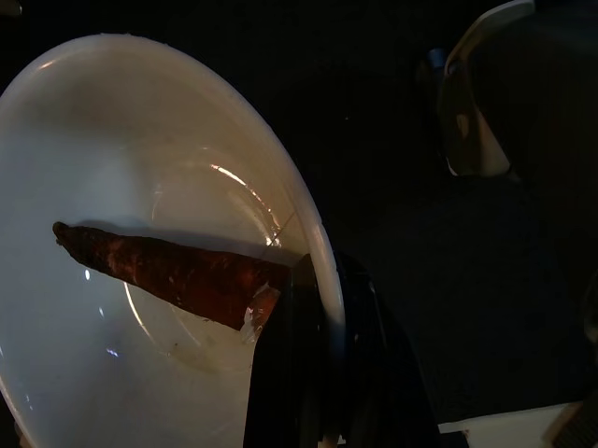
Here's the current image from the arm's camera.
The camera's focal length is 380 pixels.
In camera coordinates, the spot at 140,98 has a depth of eleven centimetres.
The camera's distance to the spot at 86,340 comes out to sixteen centimetres.
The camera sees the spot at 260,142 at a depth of seven centimetres.
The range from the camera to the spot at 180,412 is fifteen centimetres.
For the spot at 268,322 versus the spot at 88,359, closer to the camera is the spot at 268,322.
